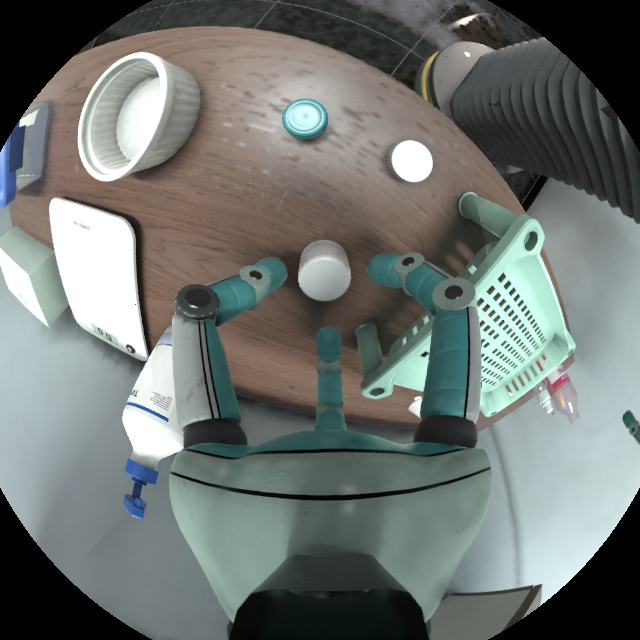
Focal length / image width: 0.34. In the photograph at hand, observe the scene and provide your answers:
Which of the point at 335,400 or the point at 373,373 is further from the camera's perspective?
the point at 373,373

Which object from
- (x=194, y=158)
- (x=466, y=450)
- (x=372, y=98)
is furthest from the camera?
(x=194, y=158)

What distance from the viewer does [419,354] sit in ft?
0.629

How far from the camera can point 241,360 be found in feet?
0.845

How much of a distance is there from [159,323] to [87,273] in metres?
0.117

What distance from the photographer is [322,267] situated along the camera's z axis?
14.1 centimetres

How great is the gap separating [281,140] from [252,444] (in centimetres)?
37.0

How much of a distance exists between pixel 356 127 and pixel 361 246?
0.090m

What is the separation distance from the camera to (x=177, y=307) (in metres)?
0.065

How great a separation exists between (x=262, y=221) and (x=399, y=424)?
1.484 feet

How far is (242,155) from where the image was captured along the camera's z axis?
4.41 inches

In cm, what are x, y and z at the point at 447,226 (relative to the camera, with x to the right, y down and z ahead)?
(10.3, -7.5, 14.3)

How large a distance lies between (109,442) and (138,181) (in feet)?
1.073

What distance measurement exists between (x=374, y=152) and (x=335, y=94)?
0.049 meters

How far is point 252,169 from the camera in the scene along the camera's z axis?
12.0cm

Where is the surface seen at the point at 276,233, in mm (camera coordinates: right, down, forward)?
(-33, -65, 153)

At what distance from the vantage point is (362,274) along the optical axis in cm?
17.7

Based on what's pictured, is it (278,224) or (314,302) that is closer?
(278,224)

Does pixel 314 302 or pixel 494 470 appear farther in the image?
pixel 494 470

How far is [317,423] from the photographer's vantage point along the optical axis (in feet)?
0.392

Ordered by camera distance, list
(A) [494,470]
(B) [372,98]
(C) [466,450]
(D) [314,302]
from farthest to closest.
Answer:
1. (A) [494,470]
2. (D) [314,302]
3. (B) [372,98]
4. (C) [466,450]

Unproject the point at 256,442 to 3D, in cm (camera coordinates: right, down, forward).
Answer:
(-10.0, 19.3, 29.5)

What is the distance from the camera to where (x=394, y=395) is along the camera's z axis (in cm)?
31.7
